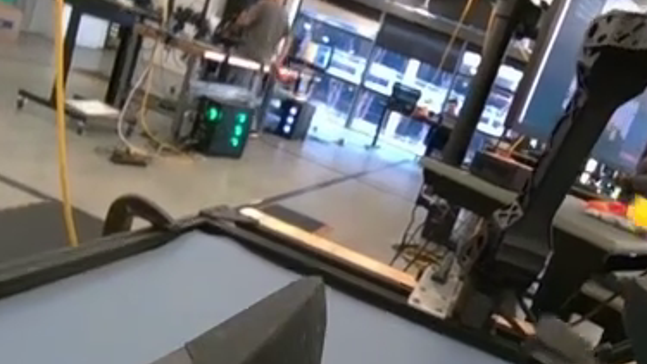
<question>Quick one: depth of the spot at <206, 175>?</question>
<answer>I'd estimate 165.3in.</answer>
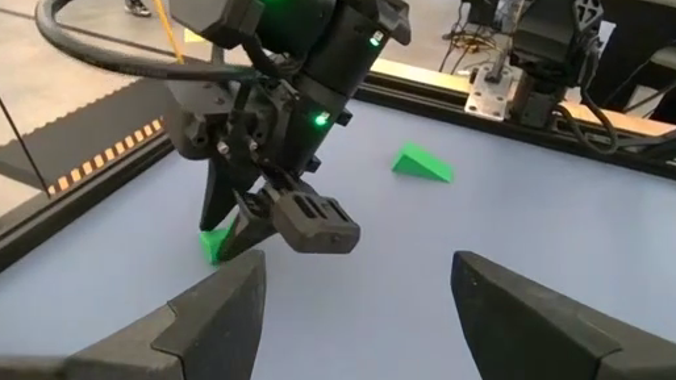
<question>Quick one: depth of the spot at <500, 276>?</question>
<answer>I'd estimate 3.5in.</answer>
